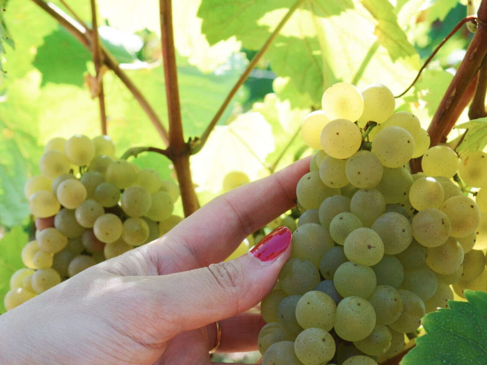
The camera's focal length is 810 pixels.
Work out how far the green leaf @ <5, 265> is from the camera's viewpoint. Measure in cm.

46.4 centimetres

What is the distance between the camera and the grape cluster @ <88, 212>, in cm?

37.0 centimetres

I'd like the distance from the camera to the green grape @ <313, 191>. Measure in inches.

12.6 inches

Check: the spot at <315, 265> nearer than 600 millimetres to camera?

yes

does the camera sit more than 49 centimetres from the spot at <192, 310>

no

